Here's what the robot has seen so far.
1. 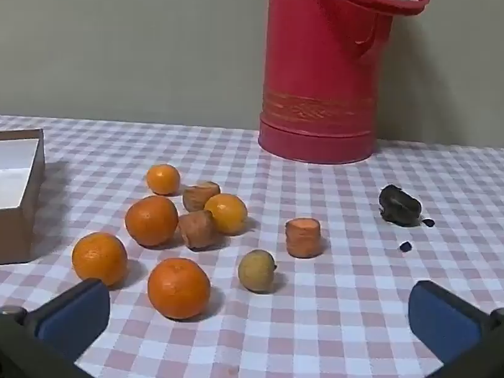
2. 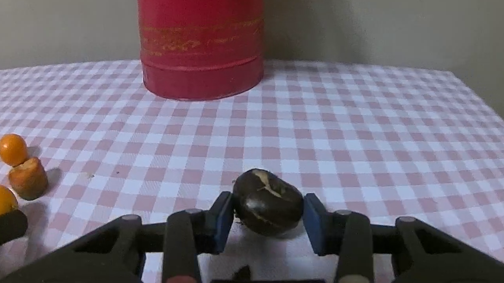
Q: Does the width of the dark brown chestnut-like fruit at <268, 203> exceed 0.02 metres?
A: yes
